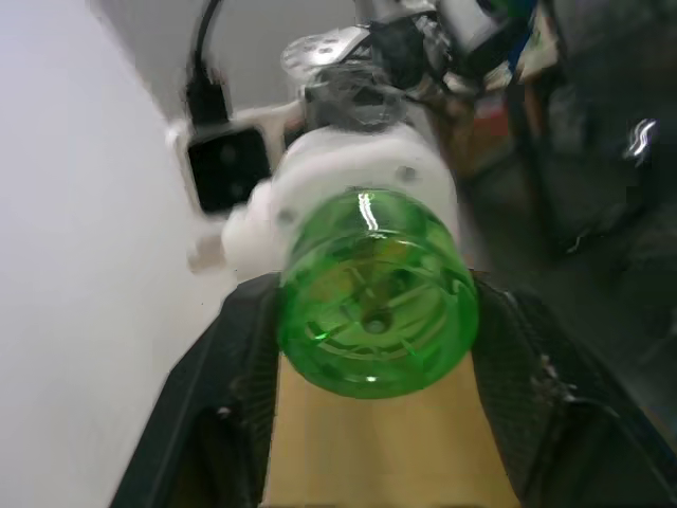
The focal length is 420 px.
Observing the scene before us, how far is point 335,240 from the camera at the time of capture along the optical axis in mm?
84

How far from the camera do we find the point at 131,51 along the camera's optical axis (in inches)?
23.89

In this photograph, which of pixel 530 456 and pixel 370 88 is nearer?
pixel 530 456

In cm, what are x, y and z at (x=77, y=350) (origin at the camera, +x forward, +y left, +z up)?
(30.4, 18.9, -7.2)

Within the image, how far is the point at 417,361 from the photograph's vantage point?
0.088m

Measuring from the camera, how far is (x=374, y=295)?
8.4 centimetres

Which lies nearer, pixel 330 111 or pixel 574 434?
pixel 574 434

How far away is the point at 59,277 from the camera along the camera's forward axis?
0.320 meters

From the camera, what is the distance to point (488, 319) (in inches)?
3.14

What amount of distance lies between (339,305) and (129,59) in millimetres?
674

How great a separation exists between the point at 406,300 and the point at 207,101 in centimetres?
15.8

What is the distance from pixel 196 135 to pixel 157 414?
0.162m

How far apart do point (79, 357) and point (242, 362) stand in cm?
29.9

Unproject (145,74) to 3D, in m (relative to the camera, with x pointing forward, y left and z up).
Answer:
(0.615, 0.281, 0.263)

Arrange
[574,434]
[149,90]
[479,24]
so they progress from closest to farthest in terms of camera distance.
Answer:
[574,434]
[479,24]
[149,90]

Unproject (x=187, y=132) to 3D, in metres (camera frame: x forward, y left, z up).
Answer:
(0.198, 0.070, 0.057)

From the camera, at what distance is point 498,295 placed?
7.6cm

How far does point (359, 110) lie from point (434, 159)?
31 mm

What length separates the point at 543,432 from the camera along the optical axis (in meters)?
0.062

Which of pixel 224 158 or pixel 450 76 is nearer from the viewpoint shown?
pixel 224 158

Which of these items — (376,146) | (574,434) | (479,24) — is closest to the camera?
(574,434)

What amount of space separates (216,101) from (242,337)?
159mm

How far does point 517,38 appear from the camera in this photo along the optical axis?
294 mm
